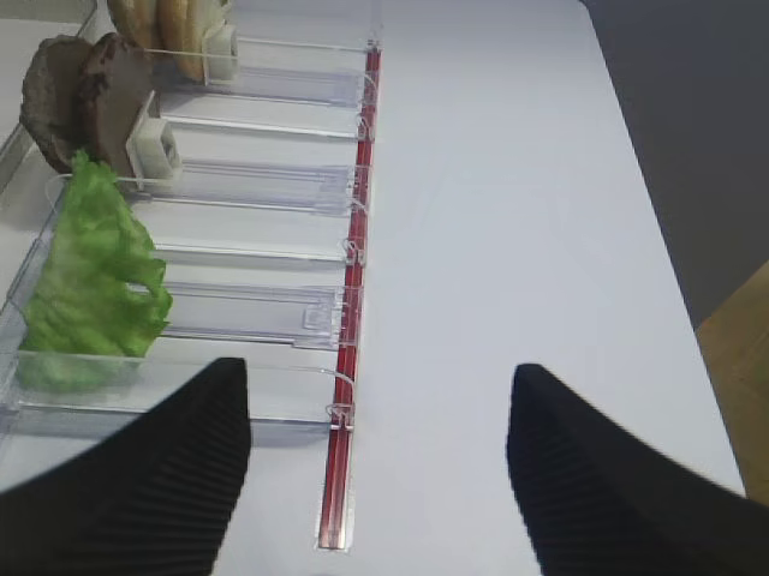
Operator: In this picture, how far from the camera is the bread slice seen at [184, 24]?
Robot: 38.8 cm
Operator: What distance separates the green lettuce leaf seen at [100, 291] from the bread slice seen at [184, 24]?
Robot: 20.6 cm
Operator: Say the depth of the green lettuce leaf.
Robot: 27.3 cm
